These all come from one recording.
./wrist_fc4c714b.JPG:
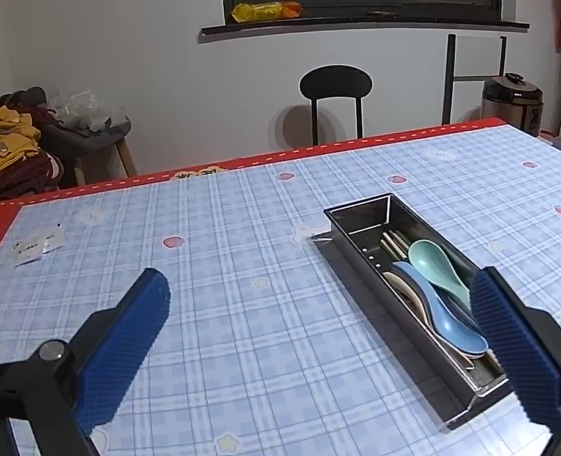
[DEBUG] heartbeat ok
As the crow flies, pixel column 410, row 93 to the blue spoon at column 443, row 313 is 140.3 cm.
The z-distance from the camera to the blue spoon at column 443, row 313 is 32.1 cm.
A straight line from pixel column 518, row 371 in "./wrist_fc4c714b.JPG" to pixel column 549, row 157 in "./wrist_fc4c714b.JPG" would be 71.6 cm long.
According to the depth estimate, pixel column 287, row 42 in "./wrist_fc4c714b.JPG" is 125.8 cm from the camera.
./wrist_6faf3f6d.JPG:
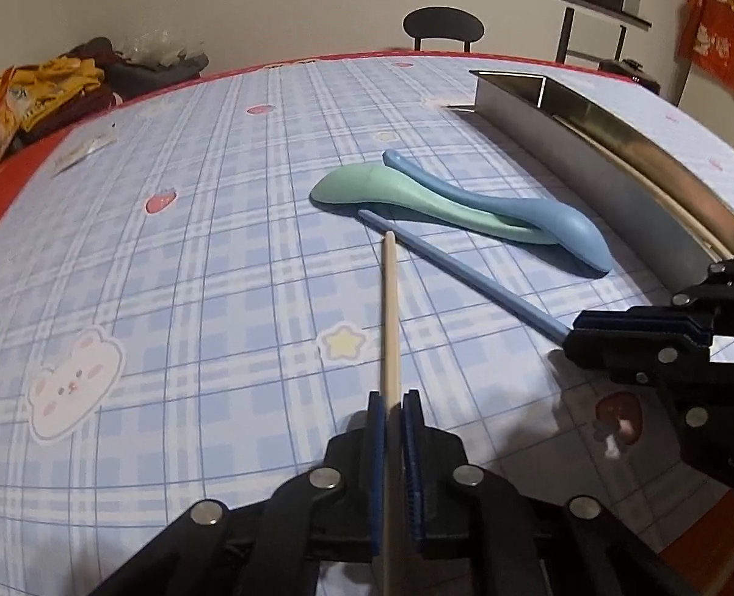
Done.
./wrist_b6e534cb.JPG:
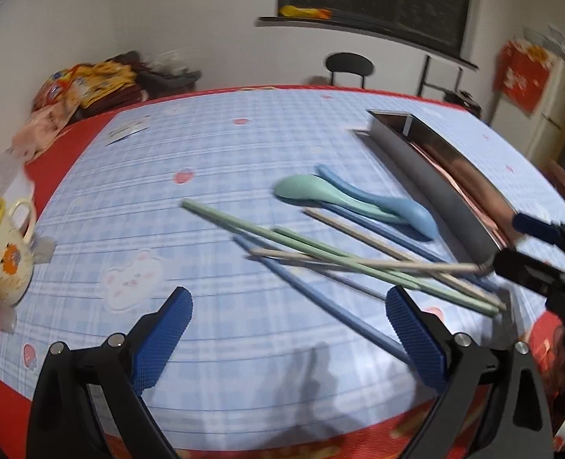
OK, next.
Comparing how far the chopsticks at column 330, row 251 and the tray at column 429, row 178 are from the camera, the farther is the tray.
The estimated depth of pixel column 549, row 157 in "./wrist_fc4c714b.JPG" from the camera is 59.1 cm.
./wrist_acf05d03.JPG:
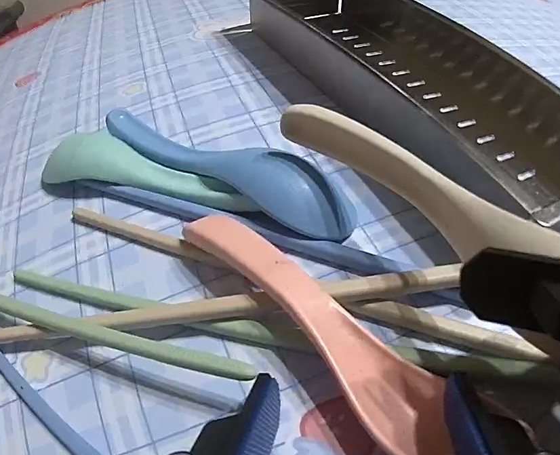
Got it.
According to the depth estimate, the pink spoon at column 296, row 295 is 12.6 cm from the camera.
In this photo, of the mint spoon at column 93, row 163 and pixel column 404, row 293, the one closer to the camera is pixel column 404, row 293.
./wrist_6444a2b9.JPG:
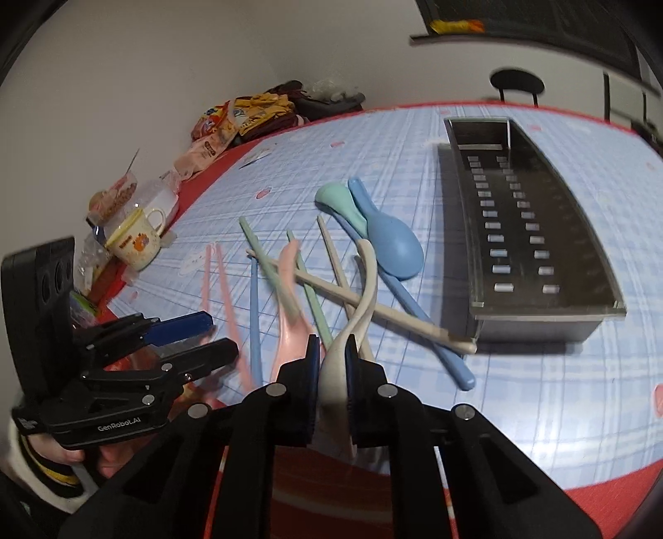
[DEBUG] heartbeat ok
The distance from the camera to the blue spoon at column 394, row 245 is 17.9 cm.
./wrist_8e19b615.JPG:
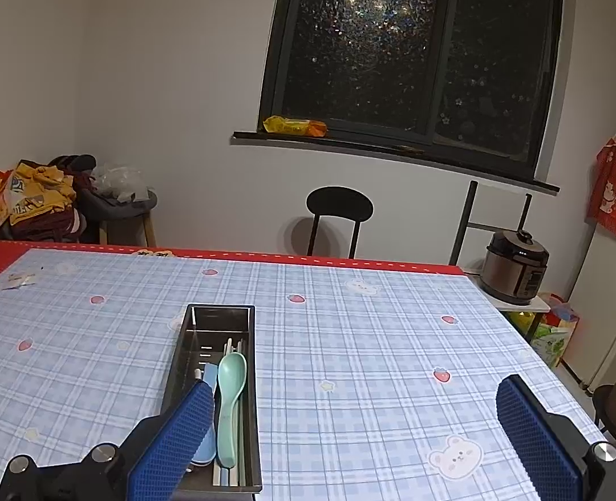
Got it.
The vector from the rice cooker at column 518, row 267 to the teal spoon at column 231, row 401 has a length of 127.1 cm.
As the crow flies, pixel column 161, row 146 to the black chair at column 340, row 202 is 77.6 cm.
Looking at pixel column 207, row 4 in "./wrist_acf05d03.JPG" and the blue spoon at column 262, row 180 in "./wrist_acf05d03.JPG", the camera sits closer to the blue spoon at column 262, row 180 in "./wrist_acf05d03.JPG".
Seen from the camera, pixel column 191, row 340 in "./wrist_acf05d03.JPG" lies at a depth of 14.1 cm.
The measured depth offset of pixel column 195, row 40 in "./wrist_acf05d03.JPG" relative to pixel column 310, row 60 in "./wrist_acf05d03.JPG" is 7.4 cm.
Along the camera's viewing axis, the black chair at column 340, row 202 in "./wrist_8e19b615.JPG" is 127.3 cm out.
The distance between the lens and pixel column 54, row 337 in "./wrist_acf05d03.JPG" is 14.2 cm.
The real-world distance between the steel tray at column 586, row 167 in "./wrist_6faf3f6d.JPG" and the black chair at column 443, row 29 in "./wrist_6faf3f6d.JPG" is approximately 102.7 cm.
